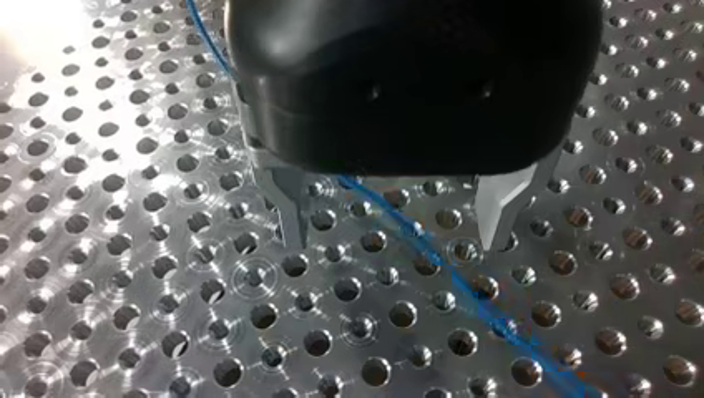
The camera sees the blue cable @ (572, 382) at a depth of 15.1 cm.
